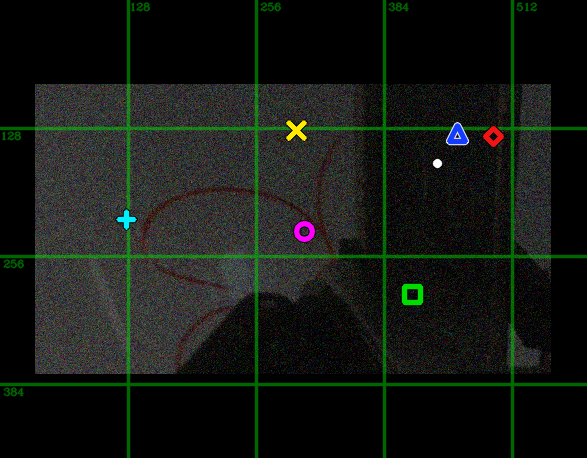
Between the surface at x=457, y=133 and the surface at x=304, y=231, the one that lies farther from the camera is the surface at x=304, y=231.
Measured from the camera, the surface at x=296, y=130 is 25.3 centimetres away.
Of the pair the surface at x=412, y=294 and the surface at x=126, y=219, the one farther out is the surface at x=126, y=219.
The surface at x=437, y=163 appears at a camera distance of 13.3 centimetres.
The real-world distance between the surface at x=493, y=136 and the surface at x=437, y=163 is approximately 1.8 centimetres.
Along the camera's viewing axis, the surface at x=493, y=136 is 13.0 centimetres out.
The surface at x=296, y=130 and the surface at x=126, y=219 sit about 10.0 centimetres from each other.
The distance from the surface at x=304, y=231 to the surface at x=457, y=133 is 14.6 centimetres.
